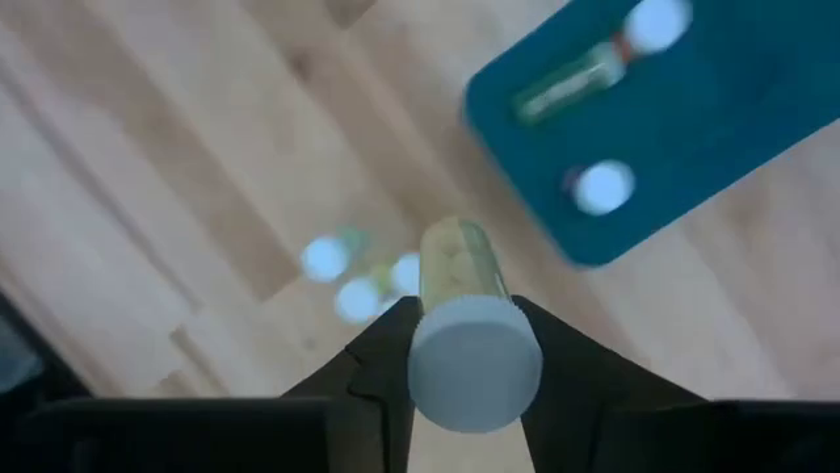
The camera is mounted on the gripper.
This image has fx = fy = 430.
How far into the scene is the white cap located at x=471, y=361, counting from the camera?
A. 35mm
B. 77mm
-> B. 77mm
